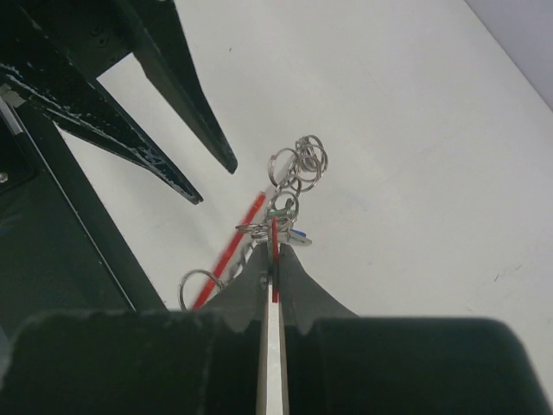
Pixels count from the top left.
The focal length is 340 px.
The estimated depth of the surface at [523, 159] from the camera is 55.9cm.
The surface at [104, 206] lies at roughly 43.6cm from the camera.
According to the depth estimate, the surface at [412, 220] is 50.2cm from the camera.
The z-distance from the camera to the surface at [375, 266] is 47.8cm.
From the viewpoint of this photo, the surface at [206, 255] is 44.4cm away.
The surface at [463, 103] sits 56.2cm from the camera.
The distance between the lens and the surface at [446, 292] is 48.7cm.
